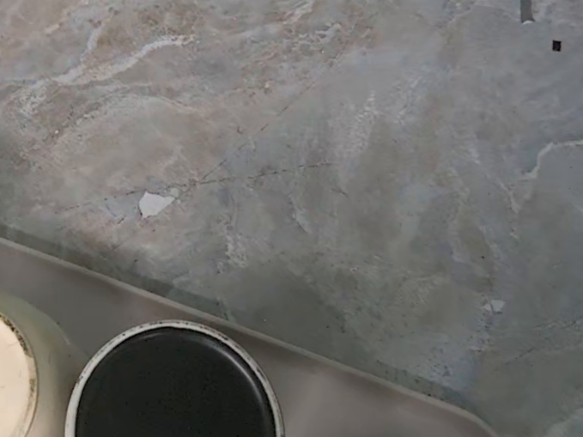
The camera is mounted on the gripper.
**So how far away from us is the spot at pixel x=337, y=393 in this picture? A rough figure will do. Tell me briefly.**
Estimated at 31 centimeters.

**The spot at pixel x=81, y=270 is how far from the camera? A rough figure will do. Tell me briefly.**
31 centimeters.

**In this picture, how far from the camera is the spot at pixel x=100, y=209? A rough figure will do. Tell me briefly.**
33 centimeters.

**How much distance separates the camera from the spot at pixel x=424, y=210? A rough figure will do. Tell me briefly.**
36 centimeters.

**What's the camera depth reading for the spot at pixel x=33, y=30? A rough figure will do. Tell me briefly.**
About 38 centimeters from the camera.

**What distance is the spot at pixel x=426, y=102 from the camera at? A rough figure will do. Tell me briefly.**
I'd say 39 centimeters.

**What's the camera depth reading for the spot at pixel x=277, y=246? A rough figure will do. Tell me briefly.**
Around 34 centimeters.

